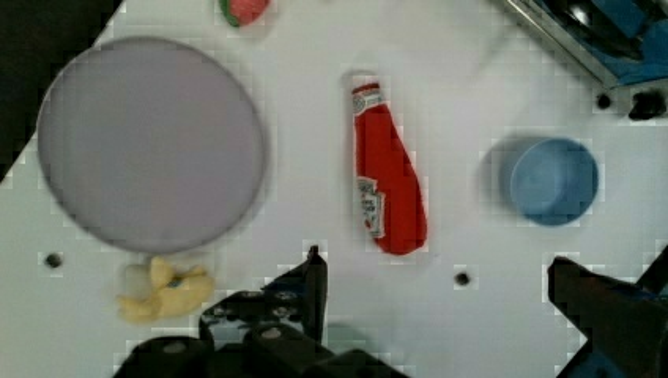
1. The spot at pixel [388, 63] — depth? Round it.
about 55 cm
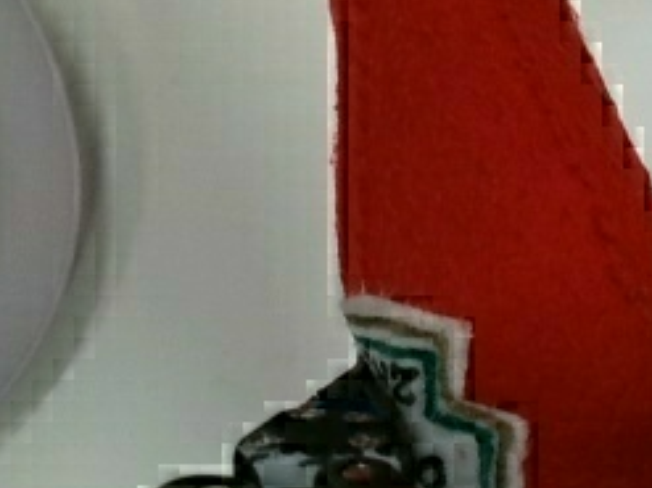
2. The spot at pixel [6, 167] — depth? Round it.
about 28 cm
